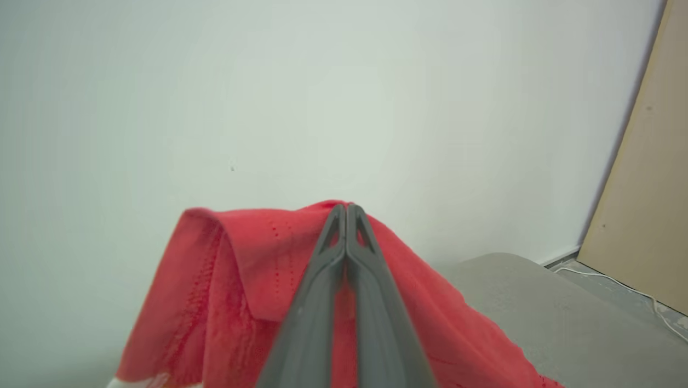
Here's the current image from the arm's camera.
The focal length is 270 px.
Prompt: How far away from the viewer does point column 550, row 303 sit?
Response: ~19.1 inches

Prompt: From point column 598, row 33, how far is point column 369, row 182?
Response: ~34.5 inches

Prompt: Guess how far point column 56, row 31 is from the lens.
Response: ~12.1 inches

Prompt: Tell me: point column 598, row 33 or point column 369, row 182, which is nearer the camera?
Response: point column 369, row 182

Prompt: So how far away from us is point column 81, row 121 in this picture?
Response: ~13.5 inches

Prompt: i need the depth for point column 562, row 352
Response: ~14.9 inches

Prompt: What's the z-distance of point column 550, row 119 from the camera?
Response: ~30.6 inches

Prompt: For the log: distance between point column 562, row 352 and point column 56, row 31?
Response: ~32.4 inches

